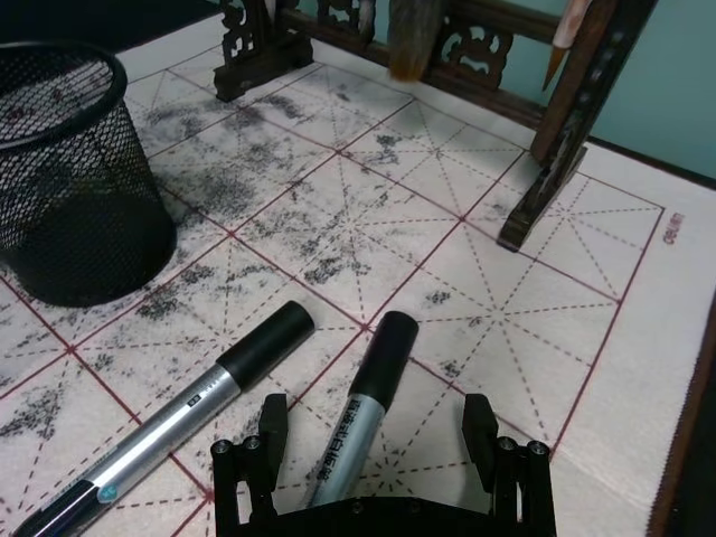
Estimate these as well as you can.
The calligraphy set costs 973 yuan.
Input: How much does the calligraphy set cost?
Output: 973 yuan
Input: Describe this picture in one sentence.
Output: Two silver markers with black caps lie on an ink-stained calligraphy mat with a red grid, near a black mesh cup and a dark wooden rack holding brushes, with a black gripper at the bottom edge.
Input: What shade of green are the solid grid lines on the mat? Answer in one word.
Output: Red
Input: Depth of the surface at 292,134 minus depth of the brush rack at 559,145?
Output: 10.7 centimetres, approximately.
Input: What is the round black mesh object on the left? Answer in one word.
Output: Cup
